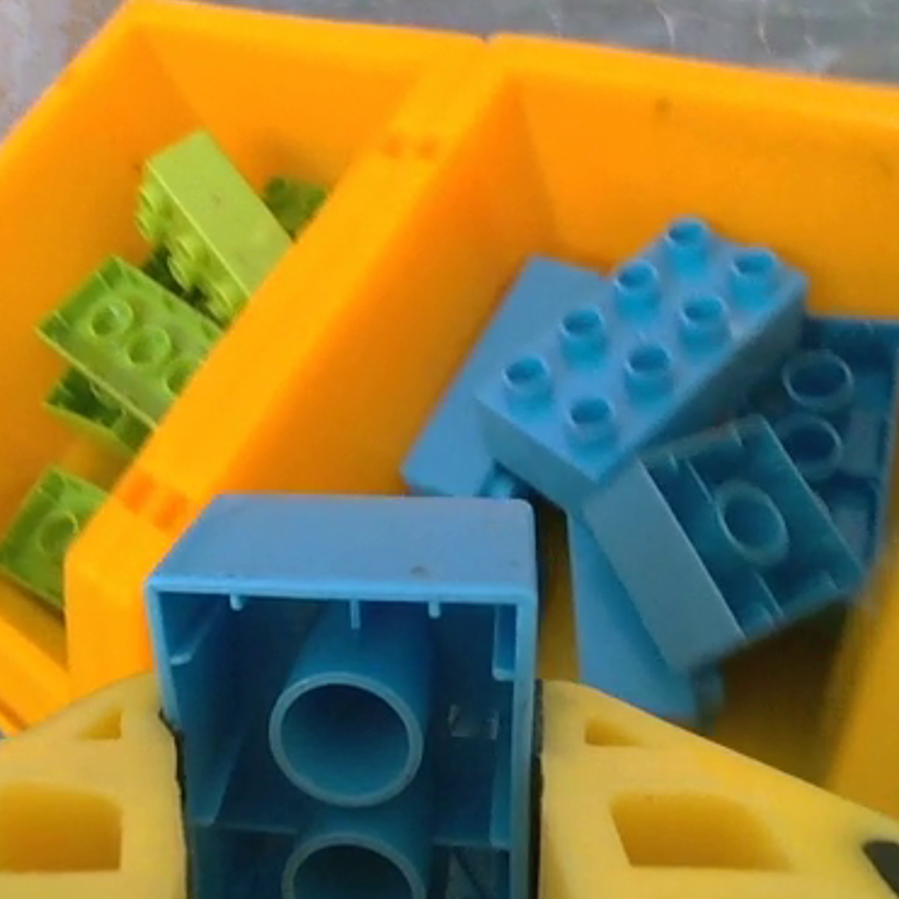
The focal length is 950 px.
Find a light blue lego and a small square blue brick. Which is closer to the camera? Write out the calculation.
Light blue lego: at (347, 640), depth ≈ 8.2 cm
Small square blue brick: at (713, 531), depth ≈ 15.3 cm
Compare the depths: 8.2 < 15.3
Answer: light blue lego
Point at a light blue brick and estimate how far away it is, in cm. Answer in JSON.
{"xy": [621, 660], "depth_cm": 16.6}
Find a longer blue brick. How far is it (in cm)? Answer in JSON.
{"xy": [449, 461], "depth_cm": 20.3}
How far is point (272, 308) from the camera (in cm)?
18.3
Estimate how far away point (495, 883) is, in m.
0.09
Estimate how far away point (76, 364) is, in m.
0.25
